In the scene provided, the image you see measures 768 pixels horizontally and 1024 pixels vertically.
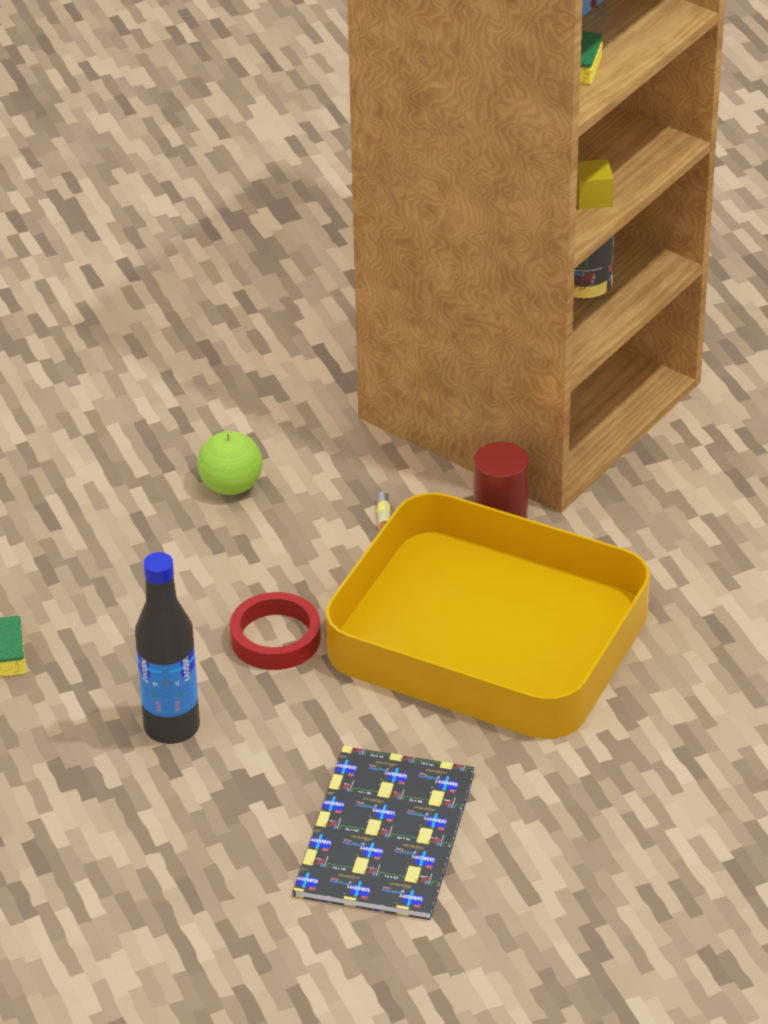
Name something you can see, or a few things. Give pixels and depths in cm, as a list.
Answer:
- cylinder [502, 478]: 353.9 cm
- block [594, 184]: 345.0 cm

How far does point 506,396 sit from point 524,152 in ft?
1.111

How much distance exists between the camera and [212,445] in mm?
3624

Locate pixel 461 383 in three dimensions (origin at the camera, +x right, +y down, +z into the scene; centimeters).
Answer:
(8.7, -14.5, 360.8)

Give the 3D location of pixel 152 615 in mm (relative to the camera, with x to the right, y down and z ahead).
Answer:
(-236, 105, 3257)

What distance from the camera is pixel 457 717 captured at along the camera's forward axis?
11.097ft

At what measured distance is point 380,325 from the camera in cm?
364.0

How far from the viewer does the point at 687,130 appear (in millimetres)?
3571

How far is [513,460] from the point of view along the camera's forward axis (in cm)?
355.8

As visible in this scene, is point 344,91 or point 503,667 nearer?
point 503,667

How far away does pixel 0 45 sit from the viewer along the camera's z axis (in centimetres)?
437.0

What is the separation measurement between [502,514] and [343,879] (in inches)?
20.77

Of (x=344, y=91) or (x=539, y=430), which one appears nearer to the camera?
(x=539, y=430)

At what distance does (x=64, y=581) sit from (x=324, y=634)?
0.304m

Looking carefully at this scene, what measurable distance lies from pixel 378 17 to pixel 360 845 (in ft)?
2.848

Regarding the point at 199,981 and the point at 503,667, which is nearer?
the point at 199,981

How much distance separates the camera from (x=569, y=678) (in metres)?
3.420

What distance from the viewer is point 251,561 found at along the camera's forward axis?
3.572 m
